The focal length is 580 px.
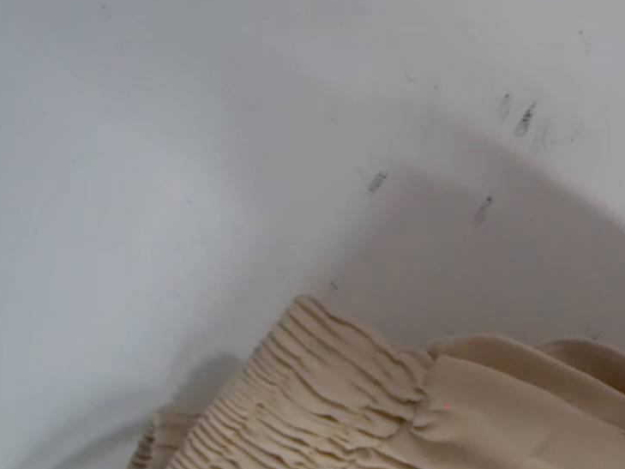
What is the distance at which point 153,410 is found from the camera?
204 millimetres

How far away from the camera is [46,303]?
0.683 ft

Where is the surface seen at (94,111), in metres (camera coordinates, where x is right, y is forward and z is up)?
(-0.066, 0.214, 0.037)

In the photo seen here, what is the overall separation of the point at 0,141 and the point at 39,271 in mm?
40

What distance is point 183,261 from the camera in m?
0.208

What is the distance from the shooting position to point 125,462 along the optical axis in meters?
0.203

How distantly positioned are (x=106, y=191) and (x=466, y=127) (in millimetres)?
124

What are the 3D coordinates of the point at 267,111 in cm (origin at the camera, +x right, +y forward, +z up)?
(-1.2, 21.2, 3.9)

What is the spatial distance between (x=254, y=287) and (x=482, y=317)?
0.081 meters

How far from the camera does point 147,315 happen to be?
0.678ft

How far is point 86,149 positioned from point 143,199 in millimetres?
23

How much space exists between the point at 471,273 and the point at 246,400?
0.092 m

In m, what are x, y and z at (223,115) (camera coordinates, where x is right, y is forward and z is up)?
(-0.027, 0.212, 0.037)

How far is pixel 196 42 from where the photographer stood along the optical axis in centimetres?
21.5

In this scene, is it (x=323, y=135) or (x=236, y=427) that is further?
(x=323, y=135)

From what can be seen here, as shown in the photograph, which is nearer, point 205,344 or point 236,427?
point 236,427

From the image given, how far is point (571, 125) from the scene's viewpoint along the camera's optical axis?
20.8 centimetres

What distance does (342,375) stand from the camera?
6.23 inches

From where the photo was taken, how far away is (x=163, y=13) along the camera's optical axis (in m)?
0.216

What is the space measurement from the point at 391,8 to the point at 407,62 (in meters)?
0.019

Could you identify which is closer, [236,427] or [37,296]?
[236,427]
